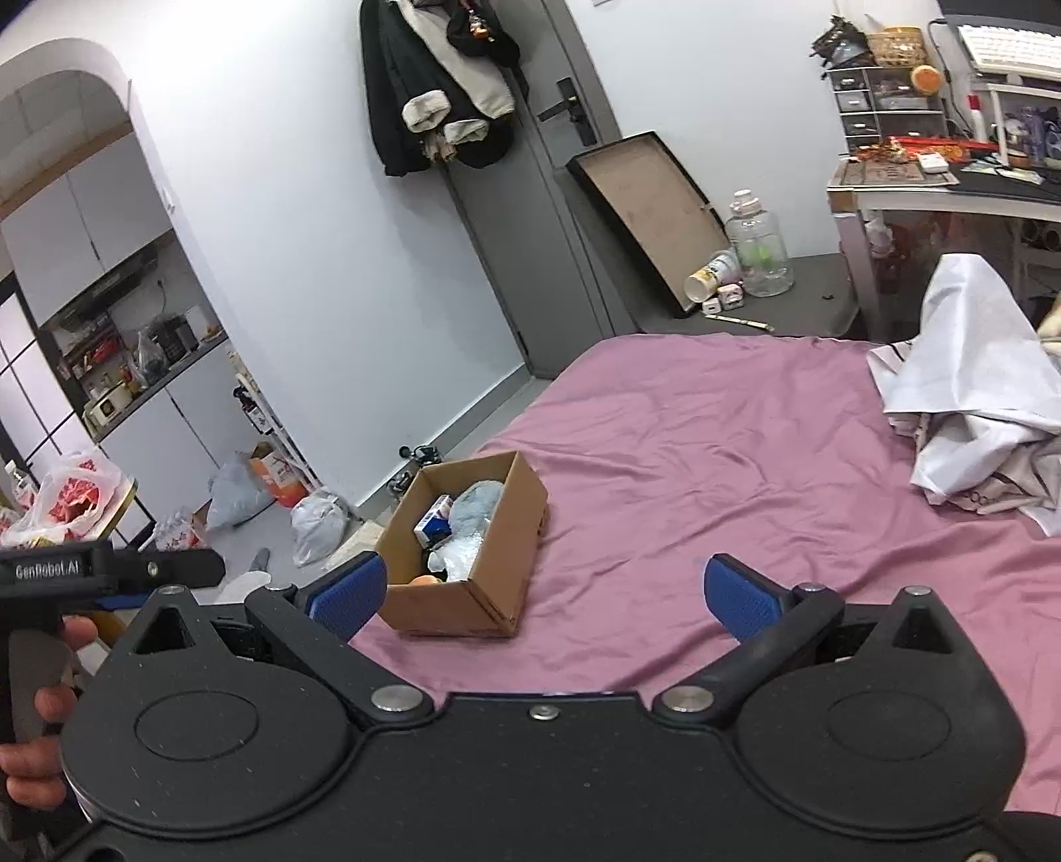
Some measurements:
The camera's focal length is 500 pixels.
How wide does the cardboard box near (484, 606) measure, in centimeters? 18.7 cm
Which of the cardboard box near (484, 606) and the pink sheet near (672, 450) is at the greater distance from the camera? the pink sheet
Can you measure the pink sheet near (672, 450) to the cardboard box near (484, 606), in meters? 0.309 m
